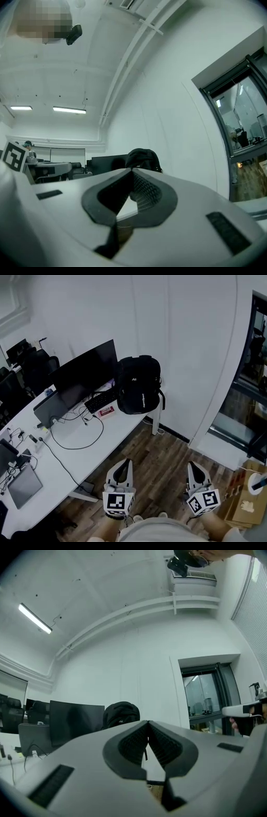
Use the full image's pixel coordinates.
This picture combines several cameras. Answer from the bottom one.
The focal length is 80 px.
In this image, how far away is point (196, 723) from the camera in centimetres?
85.9

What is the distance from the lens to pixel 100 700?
128.6 centimetres

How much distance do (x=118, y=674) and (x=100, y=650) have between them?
905mm

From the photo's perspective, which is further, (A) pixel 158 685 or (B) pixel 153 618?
(B) pixel 153 618

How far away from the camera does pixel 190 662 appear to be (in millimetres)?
969

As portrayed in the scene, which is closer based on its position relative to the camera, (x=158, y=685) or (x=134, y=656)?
(x=158, y=685)

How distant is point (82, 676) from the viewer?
1.720m

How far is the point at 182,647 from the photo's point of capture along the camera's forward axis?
96.8 centimetres

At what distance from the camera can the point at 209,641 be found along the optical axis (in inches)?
31.46

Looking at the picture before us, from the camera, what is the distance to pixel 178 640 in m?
1.023

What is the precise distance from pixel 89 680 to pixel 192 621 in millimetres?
2367

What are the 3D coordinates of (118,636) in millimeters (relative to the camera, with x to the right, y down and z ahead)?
(-365, -1032, 1610)

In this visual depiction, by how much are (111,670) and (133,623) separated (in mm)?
1233

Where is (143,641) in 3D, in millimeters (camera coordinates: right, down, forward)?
(155, -758, 1290)

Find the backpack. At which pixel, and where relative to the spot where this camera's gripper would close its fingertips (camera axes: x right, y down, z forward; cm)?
(119, 713), offset (-13.5, 17.0, 46.2)

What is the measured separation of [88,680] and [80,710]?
107.3 cm

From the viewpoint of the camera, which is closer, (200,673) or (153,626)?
(200,673)

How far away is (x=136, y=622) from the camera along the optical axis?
60.54 inches
